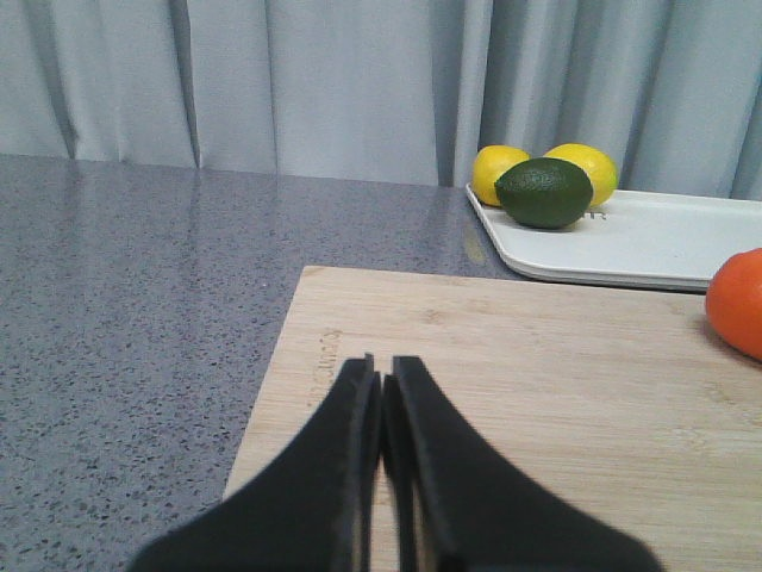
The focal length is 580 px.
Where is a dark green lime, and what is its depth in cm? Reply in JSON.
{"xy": [543, 193], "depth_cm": 51.8}
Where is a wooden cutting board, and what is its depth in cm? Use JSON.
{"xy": [607, 390], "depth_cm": 27.5}
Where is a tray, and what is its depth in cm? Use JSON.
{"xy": [662, 241], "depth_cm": 54.1}
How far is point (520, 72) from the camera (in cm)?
66.0
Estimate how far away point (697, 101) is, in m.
0.68
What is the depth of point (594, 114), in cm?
69.0
